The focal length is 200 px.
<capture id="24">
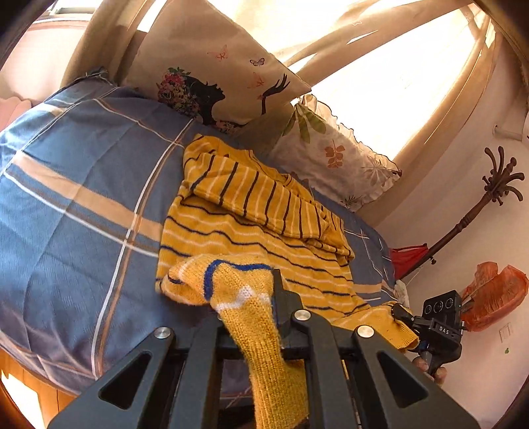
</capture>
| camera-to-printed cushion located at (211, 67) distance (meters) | 0.30 |
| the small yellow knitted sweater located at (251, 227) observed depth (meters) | 0.30 |
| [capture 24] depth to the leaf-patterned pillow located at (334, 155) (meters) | 0.55 |
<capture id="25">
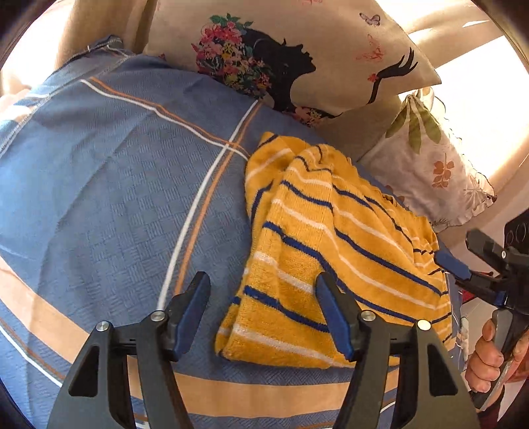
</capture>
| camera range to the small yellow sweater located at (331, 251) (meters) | 0.14 |
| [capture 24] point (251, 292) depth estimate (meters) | 0.08 |
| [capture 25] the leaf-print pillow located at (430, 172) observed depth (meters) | 0.31 |
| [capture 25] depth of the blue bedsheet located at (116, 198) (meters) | 0.11 |
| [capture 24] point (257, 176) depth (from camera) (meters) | 0.34 |
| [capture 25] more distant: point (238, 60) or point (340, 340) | point (238, 60) |
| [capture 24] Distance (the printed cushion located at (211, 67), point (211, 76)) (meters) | 0.02 |
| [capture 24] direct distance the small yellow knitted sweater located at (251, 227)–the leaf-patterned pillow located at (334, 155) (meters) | 0.39 |
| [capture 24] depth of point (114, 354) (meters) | 0.11 |
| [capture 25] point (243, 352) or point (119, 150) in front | point (243, 352) |
